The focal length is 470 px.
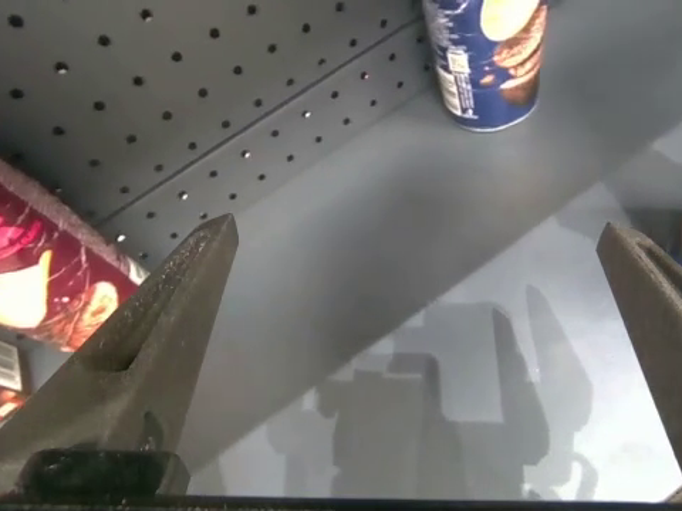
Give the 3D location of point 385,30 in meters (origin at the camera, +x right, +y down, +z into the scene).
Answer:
(0.031, -0.152, 0.314)

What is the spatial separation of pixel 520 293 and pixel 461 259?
4.1 cm

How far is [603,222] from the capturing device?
26.1 centimetres

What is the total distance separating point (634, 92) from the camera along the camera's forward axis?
305 millimetres

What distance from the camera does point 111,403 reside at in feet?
0.248

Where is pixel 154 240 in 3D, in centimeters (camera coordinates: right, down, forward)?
(-13.0, -1.1, 33.9)

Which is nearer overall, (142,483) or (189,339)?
(142,483)

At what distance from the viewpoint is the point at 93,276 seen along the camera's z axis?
10.30 inches

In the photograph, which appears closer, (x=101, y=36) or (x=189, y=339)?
(x=189, y=339)

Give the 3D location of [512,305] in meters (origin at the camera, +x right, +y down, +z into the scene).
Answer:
(0.095, 0.028, 0.252)

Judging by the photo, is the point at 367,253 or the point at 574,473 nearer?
the point at 574,473

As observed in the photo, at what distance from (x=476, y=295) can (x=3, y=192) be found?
0.236 metres

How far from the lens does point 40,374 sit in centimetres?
32.8

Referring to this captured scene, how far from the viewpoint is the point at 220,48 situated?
275 millimetres

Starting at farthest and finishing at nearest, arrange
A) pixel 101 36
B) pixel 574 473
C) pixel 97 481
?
pixel 101 36, pixel 574 473, pixel 97 481

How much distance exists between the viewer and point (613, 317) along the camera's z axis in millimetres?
232

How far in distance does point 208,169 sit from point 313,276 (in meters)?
0.102

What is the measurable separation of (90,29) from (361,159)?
0.178m

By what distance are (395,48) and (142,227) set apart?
214mm

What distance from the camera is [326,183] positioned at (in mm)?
342

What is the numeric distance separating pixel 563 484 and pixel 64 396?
208 millimetres

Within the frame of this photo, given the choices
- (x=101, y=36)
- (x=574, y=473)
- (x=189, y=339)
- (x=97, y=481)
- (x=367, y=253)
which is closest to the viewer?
(x=97, y=481)

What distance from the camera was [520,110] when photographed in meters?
0.307
